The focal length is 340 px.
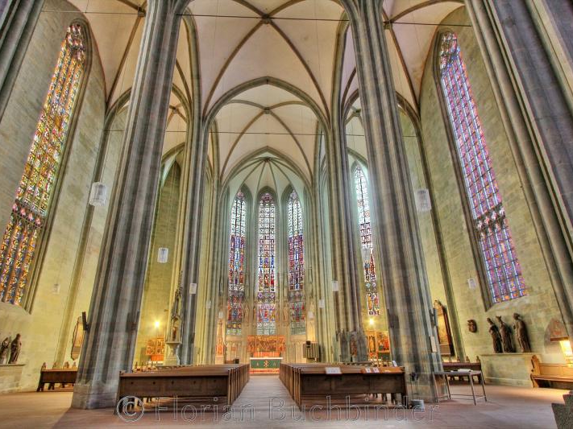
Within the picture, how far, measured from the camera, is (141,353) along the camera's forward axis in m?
20.4

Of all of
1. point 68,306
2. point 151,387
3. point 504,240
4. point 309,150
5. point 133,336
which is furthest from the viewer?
point 309,150

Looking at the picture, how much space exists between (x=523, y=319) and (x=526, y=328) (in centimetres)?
27

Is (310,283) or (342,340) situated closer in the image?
(342,340)

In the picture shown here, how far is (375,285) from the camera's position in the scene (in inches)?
908

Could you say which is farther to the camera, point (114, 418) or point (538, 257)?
point (538, 257)

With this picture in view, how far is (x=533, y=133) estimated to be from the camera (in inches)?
187

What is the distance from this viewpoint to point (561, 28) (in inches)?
176

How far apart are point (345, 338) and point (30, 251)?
1234 cm

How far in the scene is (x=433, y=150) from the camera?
15.6 metres

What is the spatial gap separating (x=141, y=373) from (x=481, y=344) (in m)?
12.0

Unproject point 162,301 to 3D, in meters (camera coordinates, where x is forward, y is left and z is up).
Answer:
(21.70, 8.02, -5.61)

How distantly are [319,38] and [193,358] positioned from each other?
51.7 feet

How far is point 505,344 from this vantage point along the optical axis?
11.1m

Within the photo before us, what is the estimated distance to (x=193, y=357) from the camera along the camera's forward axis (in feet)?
46.9

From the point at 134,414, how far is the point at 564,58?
7905mm

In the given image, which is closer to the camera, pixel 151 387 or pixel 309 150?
pixel 151 387

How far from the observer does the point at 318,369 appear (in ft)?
21.8

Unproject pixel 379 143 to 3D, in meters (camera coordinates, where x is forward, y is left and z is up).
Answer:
(9.09, -2.49, 1.89)

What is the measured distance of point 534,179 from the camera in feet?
15.5

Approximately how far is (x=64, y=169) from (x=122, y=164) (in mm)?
6960

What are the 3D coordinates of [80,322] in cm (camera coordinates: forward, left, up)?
(1382, 853, -446)

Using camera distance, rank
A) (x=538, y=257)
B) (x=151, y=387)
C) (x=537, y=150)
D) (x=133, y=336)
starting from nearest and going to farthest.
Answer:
(x=537, y=150), (x=151, y=387), (x=133, y=336), (x=538, y=257)
